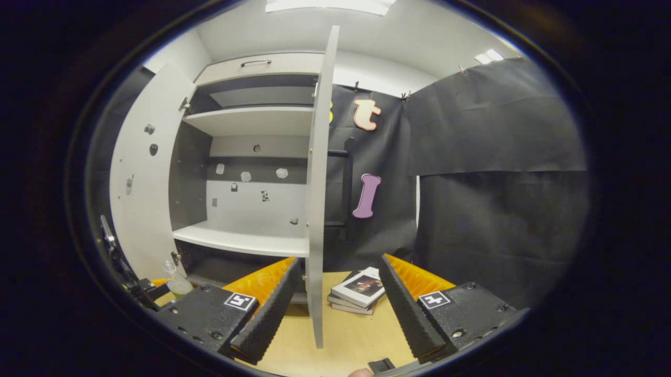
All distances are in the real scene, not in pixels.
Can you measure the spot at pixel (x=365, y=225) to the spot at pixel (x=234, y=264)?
76.8 centimetres

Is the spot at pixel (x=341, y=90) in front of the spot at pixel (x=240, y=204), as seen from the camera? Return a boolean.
false

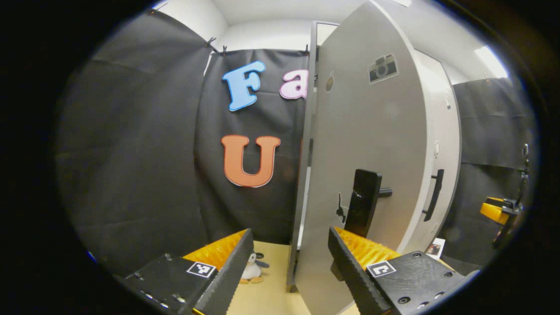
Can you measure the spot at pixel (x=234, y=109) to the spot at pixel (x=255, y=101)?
13.2 centimetres

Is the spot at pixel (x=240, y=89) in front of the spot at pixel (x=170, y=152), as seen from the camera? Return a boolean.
false

